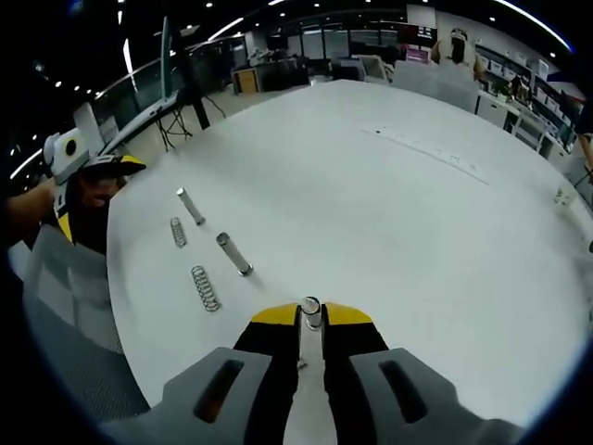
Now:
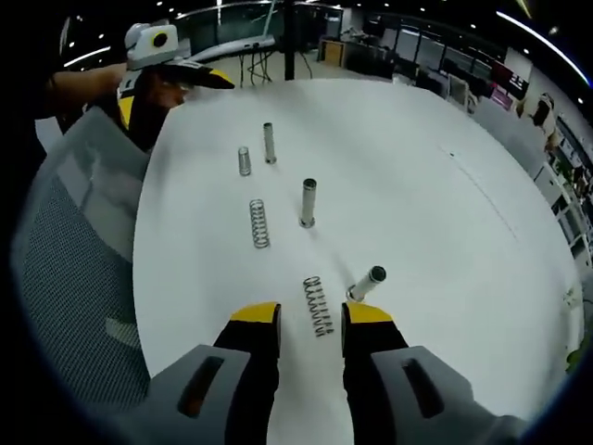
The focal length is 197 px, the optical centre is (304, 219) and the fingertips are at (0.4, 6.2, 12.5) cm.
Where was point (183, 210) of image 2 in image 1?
[145, 297]
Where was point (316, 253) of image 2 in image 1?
[263, 297]
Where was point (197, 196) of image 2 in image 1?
[151, 280]
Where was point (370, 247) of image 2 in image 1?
[318, 269]
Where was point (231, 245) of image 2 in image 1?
[189, 316]
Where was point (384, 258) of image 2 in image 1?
[335, 274]
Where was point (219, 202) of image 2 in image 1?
[168, 280]
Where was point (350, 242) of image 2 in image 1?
[293, 273]
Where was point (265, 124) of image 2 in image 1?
[179, 194]
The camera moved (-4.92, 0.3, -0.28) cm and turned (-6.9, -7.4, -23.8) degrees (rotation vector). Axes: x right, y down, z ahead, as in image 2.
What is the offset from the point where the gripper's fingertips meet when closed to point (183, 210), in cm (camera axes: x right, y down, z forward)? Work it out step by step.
In image 1: (145, 297)
Lens distortion: too large to triangulate
Depth ~ 20.8 cm
Right of the camera ~ -14.7 cm
Down from the camera ~ -1.1 cm
From the fingertips = (right, down, depth) - fingertips = (-14.7, -1.1, 20.8) - (0.4, 6.2, 12.5) = (-15.1, -7.3, 8.3) cm
Between the fingers? no
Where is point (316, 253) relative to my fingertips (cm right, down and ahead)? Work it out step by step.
In image 1: (263, 297)
Lens distortion: too large to triangulate
Depth ~ 18.6 cm
Right of the camera = (x - centre x) * depth / focal length = (316 - 304) * 18.6 / 197 = 1.1 cm
Down from the camera = (y - centre y) * depth / focal length = (253 - 219) * 18.6 / 197 = 3.2 cm
From the fingertips = (right, down, depth) - fingertips = (1.1, 3.2, 18.6) - (0.4, 6.2, 12.5) = (0.7, -3.0, 6.1) cm
Between the fingers? no
